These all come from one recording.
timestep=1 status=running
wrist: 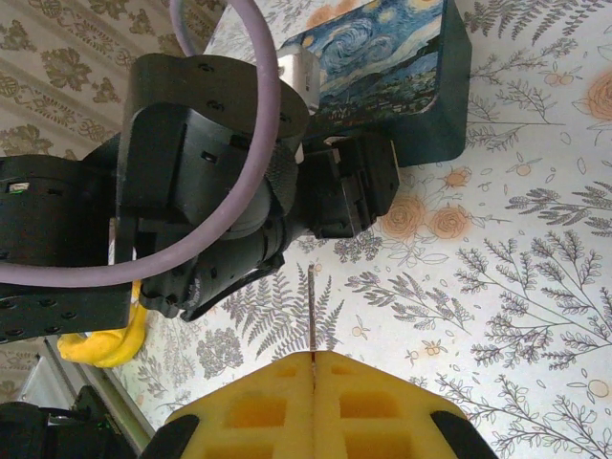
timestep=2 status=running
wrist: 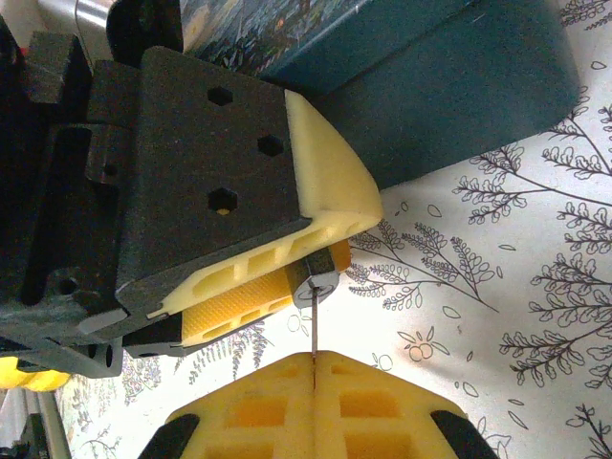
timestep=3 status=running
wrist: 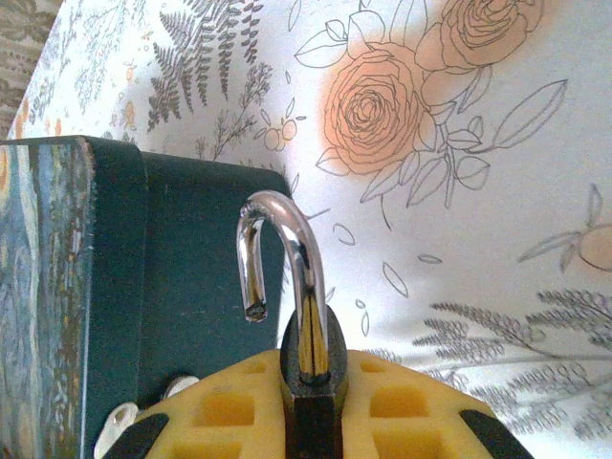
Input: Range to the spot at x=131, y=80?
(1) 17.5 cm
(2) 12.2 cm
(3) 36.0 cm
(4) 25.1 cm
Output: 4
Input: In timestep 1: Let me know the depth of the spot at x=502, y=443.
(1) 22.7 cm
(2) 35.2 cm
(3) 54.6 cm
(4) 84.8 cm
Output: 1
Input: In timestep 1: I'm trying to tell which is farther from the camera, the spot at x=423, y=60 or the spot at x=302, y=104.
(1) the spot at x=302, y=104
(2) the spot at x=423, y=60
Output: 2
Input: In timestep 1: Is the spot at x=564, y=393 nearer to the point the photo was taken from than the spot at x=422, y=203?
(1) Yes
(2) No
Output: 1
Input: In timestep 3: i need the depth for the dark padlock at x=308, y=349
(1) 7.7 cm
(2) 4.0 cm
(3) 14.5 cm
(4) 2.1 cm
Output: 1
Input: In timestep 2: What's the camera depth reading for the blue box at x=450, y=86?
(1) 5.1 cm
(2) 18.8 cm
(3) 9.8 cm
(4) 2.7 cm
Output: 3
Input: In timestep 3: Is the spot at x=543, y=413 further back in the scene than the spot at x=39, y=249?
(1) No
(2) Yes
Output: 1
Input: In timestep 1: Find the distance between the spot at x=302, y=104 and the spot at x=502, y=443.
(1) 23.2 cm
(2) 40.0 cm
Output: 1
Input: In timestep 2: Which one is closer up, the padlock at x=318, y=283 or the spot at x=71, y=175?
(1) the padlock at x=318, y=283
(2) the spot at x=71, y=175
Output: 2
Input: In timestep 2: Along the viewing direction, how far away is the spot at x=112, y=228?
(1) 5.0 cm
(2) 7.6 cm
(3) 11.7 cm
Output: 2
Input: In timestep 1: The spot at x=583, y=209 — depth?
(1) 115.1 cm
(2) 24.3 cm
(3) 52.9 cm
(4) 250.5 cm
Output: 2
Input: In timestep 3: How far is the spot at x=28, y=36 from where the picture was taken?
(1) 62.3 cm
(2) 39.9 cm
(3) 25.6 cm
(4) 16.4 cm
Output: 2
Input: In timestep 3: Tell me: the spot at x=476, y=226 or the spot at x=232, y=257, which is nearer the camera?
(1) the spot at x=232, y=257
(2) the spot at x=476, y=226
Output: 2
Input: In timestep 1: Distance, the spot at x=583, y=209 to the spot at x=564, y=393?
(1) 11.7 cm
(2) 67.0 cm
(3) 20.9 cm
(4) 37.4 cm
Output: 1
